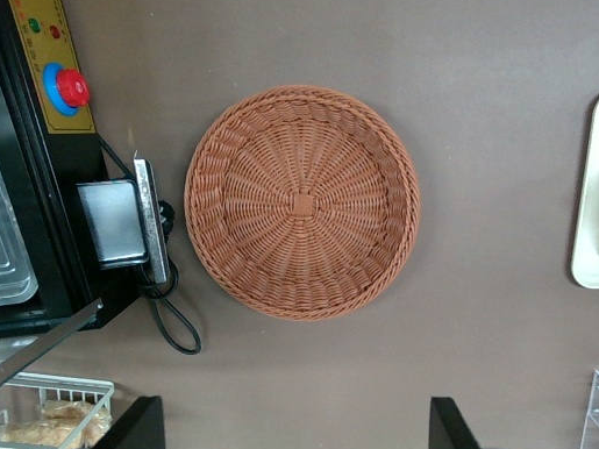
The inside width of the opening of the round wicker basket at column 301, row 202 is 27.3 centimeters.
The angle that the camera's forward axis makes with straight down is 13°.
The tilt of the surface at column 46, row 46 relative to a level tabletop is 88°.
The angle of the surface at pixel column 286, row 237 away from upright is 88°.
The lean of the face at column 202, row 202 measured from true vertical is 33°.
